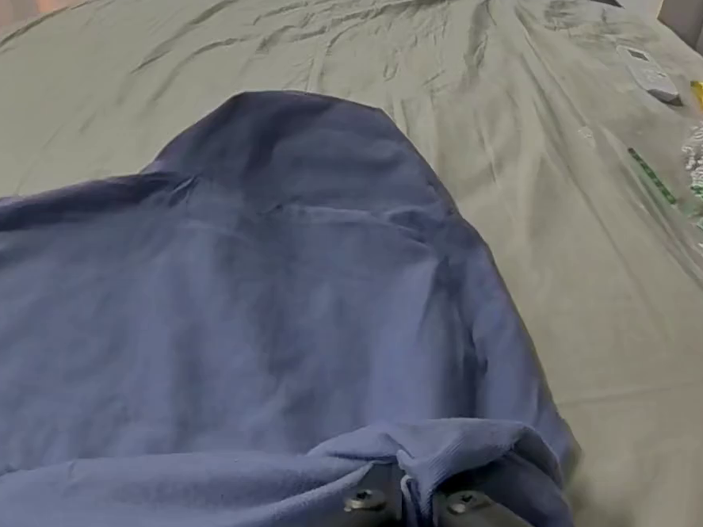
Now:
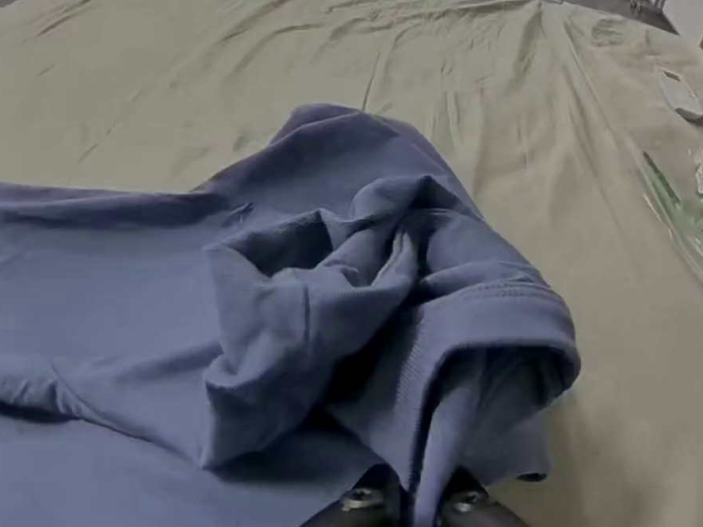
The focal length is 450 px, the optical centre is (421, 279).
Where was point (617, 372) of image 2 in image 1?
[633, 427]
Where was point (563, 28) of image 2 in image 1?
[514, 14]
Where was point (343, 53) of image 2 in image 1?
[271, 66]
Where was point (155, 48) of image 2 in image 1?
[67, 85]
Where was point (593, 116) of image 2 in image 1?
[562, 109]
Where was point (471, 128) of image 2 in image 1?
[424, 139]
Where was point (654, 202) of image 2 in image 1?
[645, 203]
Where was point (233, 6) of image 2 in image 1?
[152, 28]
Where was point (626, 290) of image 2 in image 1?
[631, 319]
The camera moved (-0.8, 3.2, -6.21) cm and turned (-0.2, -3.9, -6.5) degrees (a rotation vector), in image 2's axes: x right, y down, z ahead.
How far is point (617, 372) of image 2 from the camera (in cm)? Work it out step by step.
Match in image 1: (633, 427)
Lens distortion: too large to triangulate
Estimated depth ≈ 27.2 cm
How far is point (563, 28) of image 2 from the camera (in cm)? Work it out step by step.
Match in image 1: (514, 14)
Lens distortion: too large to triangulate
Estimated depth ≈ 65.3 cm
